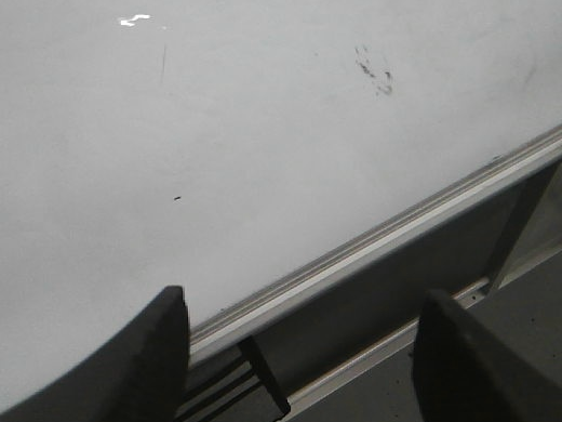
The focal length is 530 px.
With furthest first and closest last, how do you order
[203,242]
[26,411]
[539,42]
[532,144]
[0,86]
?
[532,144] → [539,42] → [203,242] → [0,86] → [26,411]

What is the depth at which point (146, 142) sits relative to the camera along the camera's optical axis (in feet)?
0.770

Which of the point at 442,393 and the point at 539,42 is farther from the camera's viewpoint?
the point at 539,42

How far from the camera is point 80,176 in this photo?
0.231 meters

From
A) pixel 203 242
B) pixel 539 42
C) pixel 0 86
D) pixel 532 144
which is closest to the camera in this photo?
pixel 0 86

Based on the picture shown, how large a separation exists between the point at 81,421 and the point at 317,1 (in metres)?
0.210

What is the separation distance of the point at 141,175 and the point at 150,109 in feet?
0.098

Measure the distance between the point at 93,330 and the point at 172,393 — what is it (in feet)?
0.562

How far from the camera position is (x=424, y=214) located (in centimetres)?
29.9

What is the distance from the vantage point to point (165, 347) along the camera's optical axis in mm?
98

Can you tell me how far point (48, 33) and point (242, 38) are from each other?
7.7 centimetres

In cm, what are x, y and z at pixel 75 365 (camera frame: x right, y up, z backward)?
(-9.7, -7.2, -26.4)

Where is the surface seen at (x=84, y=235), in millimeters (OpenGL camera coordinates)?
(-86, -10, -241)

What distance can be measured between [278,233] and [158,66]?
0.101m

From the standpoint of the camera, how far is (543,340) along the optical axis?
108.4cm

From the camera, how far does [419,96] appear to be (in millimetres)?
273

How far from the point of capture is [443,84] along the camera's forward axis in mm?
275

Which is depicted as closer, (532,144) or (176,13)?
(176,13)

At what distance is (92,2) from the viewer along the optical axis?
0.683 feet

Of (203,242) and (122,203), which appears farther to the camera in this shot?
(203,242)

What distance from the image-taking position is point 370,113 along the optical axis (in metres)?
0.267

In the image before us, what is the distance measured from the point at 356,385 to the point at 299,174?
2.950 feet

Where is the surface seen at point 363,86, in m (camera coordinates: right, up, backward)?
(0.041, 0.062, -0.260)
